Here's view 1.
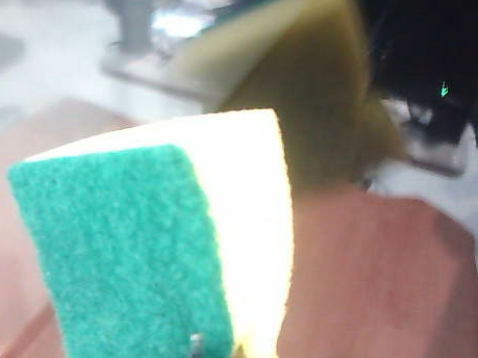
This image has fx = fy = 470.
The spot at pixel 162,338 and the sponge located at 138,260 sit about 2 centimeters from each other.
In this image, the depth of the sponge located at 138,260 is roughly 11 centimeters.
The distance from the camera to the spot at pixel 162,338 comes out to 11 centimeters.
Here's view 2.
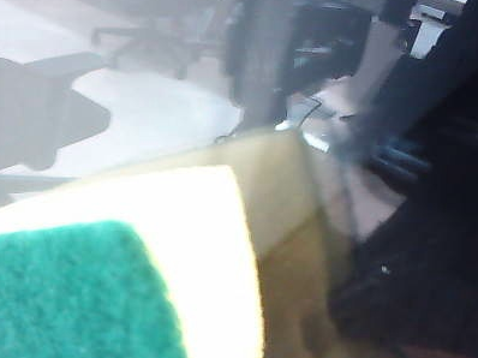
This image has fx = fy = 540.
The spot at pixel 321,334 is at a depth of 70 centimeters.
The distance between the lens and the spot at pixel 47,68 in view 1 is 79 centimeters.
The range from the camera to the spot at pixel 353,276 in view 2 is 79 centimeters.
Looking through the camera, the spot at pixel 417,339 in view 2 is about 72 centimeters away.
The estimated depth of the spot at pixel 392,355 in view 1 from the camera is 53 centimeters.
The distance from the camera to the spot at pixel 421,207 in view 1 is 73 centimeters.
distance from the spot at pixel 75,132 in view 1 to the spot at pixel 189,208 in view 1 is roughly 74 centimeters
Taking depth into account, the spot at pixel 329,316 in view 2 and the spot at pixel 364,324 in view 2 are 5 centimeters apart.
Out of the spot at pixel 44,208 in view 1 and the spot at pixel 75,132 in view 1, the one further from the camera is the spot at pixel 75,132 in view 1.
